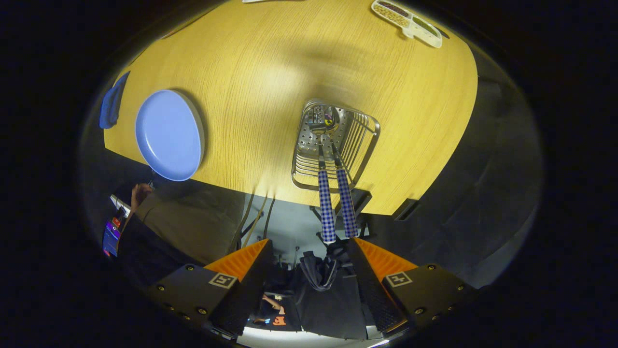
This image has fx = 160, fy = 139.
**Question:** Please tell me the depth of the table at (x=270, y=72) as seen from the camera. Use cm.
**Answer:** 17.5

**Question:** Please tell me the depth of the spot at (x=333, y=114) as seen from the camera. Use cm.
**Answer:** 23.2

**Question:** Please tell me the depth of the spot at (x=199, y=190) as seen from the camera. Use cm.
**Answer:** 39.7

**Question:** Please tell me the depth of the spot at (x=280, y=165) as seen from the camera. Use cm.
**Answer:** 29.1

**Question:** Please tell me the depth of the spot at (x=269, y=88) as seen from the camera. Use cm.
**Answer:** 19.3

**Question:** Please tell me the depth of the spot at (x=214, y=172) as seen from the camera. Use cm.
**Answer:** 29.4

